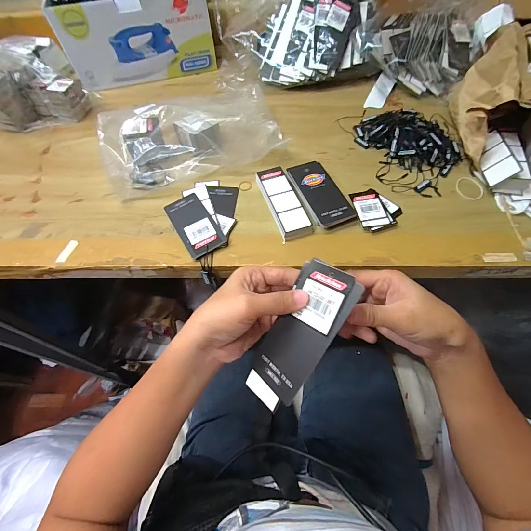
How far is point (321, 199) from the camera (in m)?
0.388
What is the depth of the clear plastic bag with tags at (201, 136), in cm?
43.3
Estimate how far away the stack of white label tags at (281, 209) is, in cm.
39.2
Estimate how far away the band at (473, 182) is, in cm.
40.0
